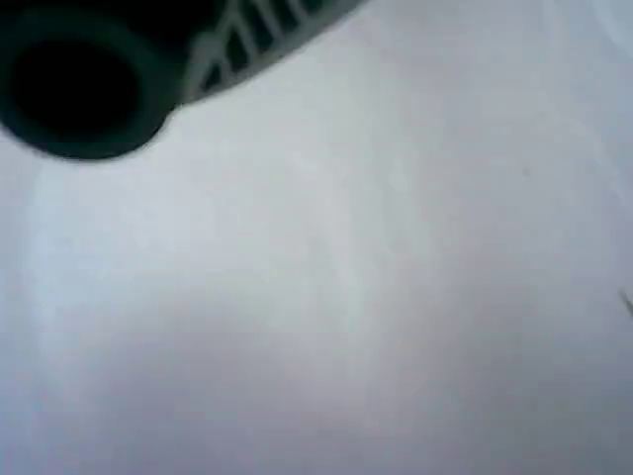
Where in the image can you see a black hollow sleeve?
[74,89]

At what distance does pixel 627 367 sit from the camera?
0.304 feet
